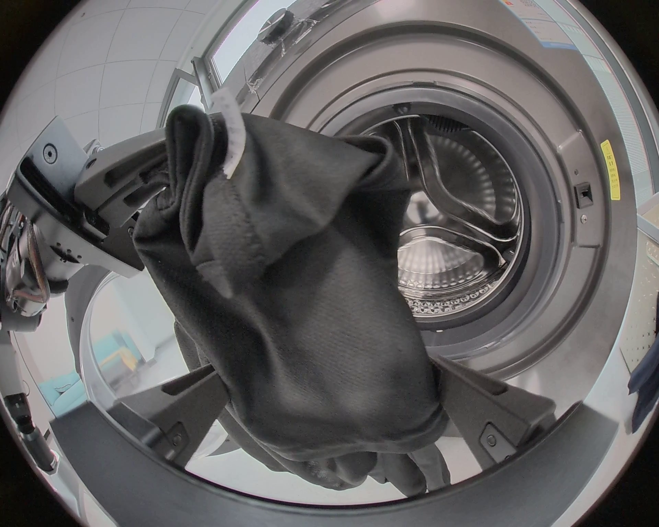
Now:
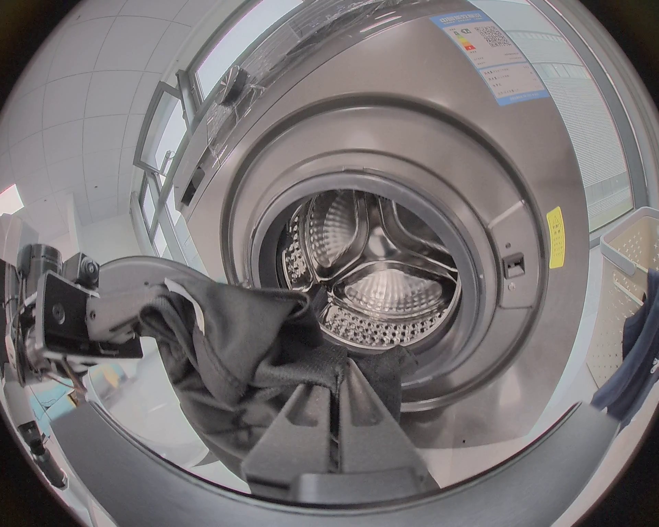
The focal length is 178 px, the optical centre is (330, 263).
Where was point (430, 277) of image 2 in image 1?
[471, 246]
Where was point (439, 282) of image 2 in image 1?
[480, 253]
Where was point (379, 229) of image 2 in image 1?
[419, 191]
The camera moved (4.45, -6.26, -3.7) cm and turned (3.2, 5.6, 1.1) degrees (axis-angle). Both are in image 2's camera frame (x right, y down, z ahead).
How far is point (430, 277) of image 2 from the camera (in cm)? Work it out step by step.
Same point in image 1: (471, 246)
Lens distortion: too large to triangulate
Depth ≈ 43.8 cm
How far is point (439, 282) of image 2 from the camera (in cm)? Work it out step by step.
Same point in image 1: (480, 253)
Lens distortion: too large to triangulate
Depth ≈ 43.3 cm
